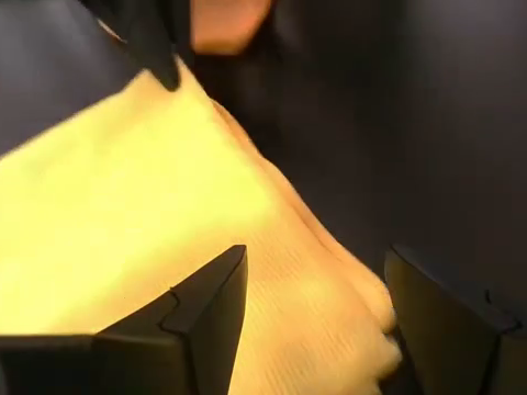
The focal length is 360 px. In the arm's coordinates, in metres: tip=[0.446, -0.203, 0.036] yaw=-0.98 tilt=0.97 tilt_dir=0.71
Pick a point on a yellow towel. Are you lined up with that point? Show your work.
Yellow towel: at (99, 213)
Spot straight below the gripper: (325, 290)
Offset right in the picture ≈ -0.108 m
Offset up in the picture ≈ 0.047 m
Picture right, in the arm's axes = (cos(yaw), sin(yaw)) = (cos(-0.98), sin(-0.98)) = (0.557, -0.830)
Picture up, in the arm's axes = (-sin(yaw), cos(yaw)) = (0.830, 0.557)
Move = offset right × picture right + offset up × picture up = -0.108 × (0.557, -0.830) + 0.047 × (0.830, 0.557) = (-0.021, 0.116) m
New position = tip + move = (0.446, -0.203) + (-0.021, 0.116) = (0.425, -0.087) m
Length of the move = √((-0.021)² + 0.116²) = 0.118 m
Lined up (within 0.02 m)? 0.118 ≥ 0.02, so no
